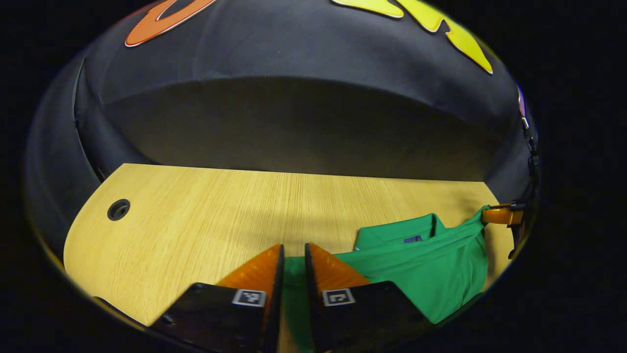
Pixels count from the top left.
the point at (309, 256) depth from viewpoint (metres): 0.116
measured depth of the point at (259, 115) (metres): 0.157
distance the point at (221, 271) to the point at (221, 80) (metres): 0.241
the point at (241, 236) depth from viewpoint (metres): 0.158
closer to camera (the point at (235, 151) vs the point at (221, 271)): point at (221, 271)
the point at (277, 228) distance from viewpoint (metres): 0.172
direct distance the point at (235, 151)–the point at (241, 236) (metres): 0.131
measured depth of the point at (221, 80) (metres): 0.116
